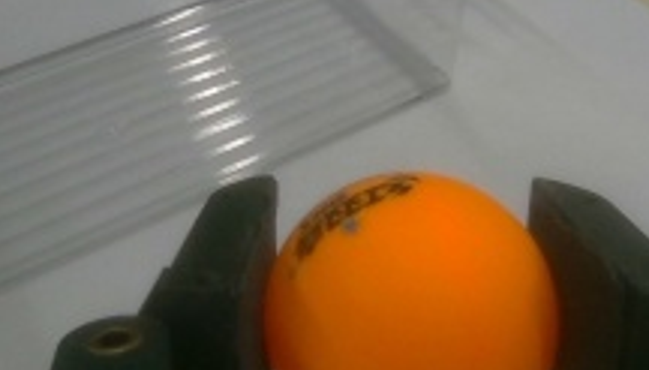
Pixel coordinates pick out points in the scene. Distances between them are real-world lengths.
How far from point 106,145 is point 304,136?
0.072 m

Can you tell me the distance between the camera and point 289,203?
22.5cm

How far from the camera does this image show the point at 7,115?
25.0cm

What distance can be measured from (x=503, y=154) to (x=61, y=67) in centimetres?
15.2

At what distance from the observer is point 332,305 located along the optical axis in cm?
7.0

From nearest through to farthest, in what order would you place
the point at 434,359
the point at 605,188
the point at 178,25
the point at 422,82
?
the point at 434,359
the point at 178,25
the point at 605,188
the point at 422,82

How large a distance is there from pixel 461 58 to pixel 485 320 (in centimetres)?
21.6

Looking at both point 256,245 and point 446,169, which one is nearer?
point 256,245

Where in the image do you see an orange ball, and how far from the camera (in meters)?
(404, 314), 0.070 meters

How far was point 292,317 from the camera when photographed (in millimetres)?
73

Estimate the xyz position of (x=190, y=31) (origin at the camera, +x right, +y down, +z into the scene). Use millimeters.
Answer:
(-37, -42, 181)

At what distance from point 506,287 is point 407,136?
6.85 inches

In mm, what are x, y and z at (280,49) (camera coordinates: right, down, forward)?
(-18, -56, 270)

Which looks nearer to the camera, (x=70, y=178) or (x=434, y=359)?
(x=434, y=359)

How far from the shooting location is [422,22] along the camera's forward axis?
9.34 inches

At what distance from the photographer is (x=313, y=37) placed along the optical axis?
0.273 meters

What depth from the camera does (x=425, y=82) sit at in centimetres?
25.8

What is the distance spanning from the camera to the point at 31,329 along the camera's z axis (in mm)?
195
